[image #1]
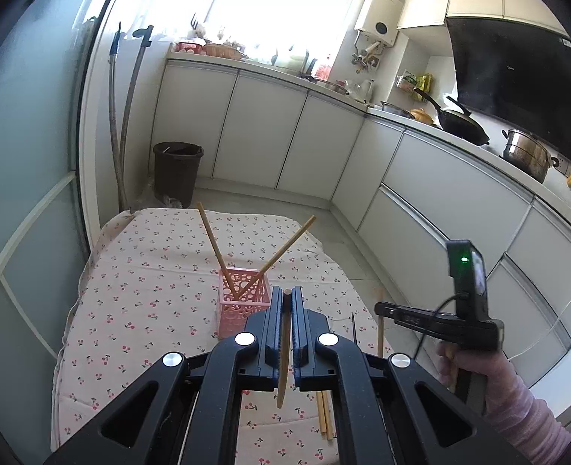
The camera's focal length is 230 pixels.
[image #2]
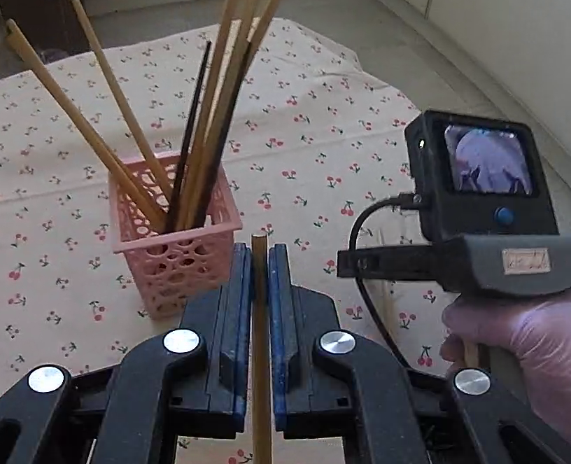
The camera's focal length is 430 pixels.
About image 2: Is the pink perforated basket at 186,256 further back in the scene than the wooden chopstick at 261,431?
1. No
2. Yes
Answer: 2.
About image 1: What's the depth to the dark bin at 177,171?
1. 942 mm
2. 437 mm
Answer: 1.
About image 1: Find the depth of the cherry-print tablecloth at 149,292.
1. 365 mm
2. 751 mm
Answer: 1.
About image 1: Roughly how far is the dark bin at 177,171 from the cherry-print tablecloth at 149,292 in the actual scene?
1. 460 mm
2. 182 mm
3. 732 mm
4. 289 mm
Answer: 3.
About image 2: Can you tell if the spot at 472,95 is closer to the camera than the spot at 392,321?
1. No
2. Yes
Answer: 1.
